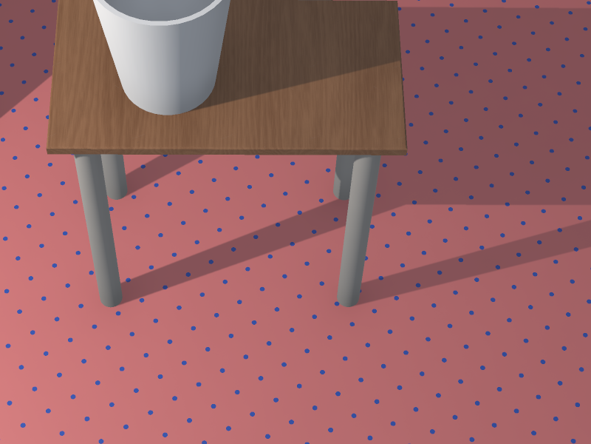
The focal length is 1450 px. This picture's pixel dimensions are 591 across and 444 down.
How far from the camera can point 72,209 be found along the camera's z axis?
1.092 metres

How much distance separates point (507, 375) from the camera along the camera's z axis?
1.035 meters

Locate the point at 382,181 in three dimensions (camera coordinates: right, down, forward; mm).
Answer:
(67, -31, 1113)

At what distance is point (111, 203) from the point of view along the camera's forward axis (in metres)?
1.096

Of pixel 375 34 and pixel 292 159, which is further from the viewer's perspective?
pixel 292 159

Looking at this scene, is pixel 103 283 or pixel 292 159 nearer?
pixel 103 283

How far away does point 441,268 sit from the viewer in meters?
1.077

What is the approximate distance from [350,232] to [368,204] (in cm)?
3.9

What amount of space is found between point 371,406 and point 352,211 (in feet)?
0.513

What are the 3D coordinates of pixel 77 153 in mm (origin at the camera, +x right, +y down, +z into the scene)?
(-130, -41, 869)

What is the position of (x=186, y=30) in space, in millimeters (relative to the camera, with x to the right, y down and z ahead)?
(-59, -104, 793)

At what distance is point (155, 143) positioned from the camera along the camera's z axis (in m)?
0.867

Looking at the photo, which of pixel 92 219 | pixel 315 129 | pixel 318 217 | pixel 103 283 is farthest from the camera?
pixel 318 217

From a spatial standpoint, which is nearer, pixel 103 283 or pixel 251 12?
pixel 251 12

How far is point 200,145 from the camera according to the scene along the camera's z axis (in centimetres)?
86.7

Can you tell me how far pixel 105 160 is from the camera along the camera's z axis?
3.453ft

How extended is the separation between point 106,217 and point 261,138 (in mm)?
137

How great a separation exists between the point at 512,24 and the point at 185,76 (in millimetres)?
437

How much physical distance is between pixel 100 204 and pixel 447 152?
1.042 feet

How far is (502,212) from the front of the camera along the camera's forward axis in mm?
1103

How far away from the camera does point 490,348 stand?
3.430ft

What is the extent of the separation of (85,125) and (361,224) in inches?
7.80

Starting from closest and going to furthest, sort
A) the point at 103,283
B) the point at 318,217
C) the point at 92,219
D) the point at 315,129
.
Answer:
1. the point at 315,129
2. the point at 92,219
3. the point at 103,283
4. the point at 318,217
